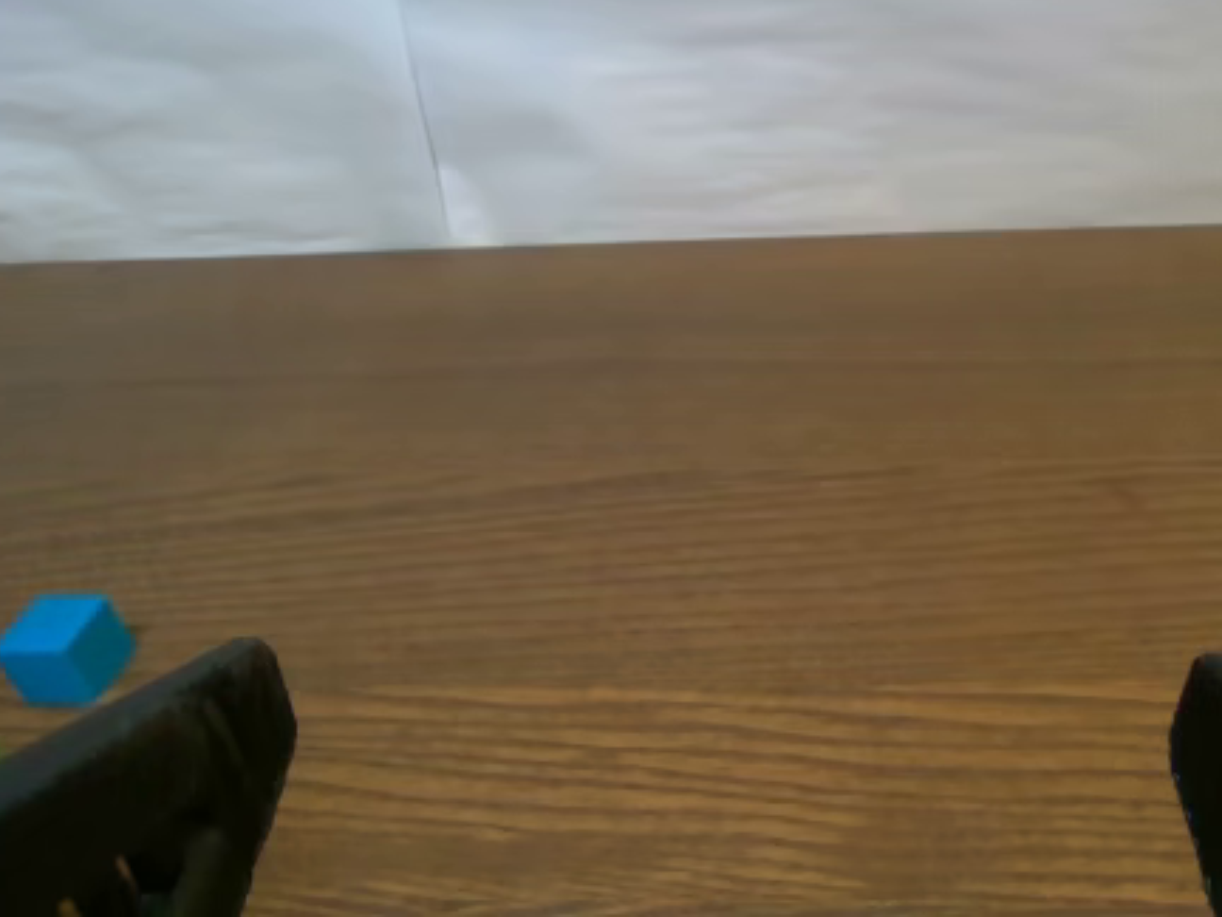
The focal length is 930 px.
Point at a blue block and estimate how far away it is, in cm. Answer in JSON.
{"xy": [66, 643], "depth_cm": 31.1}
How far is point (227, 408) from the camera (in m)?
0.481
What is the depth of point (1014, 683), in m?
0.309
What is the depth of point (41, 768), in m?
0.072
